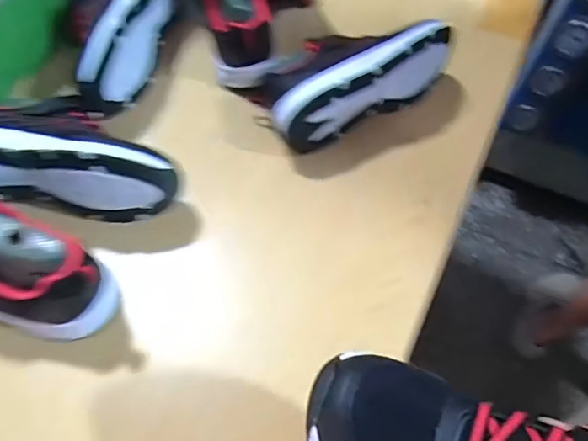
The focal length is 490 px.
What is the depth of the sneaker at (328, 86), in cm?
49.5
